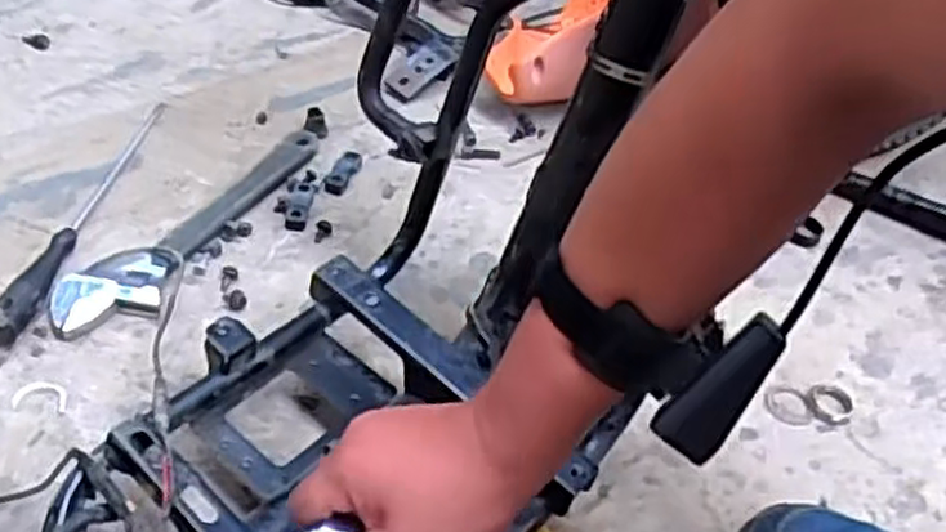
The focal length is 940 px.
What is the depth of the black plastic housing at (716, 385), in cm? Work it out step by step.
Edges: (669, 447), (783, 333)
True span across the view: about 7.1 cm
Span in pixels = sqrt((783 - 669)^2 + (447 - 333)^2) = 161 px
Depth = focal length * true span / span in pixels = 940 * 7.1 / 161 = 41.5 cm
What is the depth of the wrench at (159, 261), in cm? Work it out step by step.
Edges: (47, 318), (325, 133)
True span across the view: about 28.1 cm
Span in pixels = sqrt((325 - 47)^2 + (318 - 133)^2) = 334 px
Depth = focal length * true span / span in pixels = 940 * 28.1 / 334 = 79.1 cm
